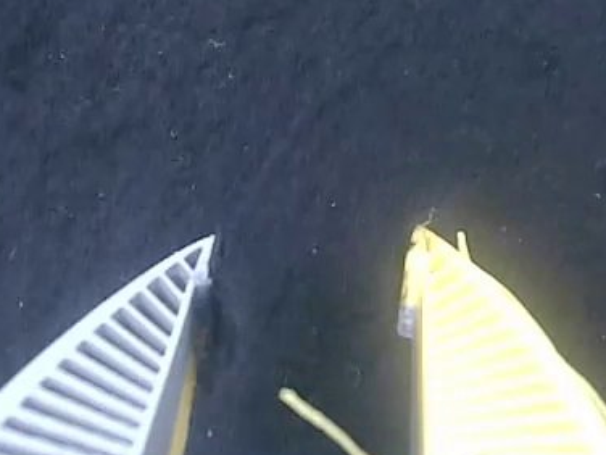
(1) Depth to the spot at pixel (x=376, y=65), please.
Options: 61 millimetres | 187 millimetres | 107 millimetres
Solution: 187 millimetres
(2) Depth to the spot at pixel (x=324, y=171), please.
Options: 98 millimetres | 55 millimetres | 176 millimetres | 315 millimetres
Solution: 176 millimetres
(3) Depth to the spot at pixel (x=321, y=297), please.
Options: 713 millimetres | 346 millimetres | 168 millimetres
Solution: 168 millimetres
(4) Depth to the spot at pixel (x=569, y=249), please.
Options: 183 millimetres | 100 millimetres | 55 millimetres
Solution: 183 millimetres
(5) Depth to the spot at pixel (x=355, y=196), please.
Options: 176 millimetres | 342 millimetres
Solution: 176 millimetres
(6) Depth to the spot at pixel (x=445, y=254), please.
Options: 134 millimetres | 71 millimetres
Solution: 134 millimetres
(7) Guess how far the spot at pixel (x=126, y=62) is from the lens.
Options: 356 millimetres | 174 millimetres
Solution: 174 millimetres
